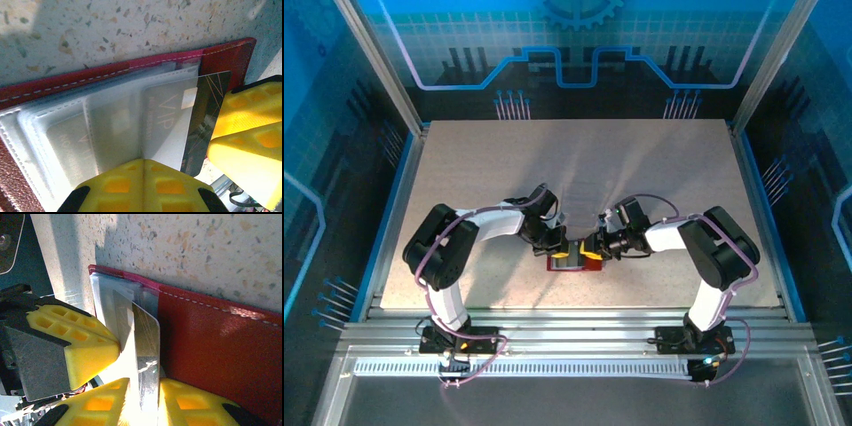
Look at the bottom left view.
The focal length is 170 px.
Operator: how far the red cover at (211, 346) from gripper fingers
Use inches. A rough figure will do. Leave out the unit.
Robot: 2
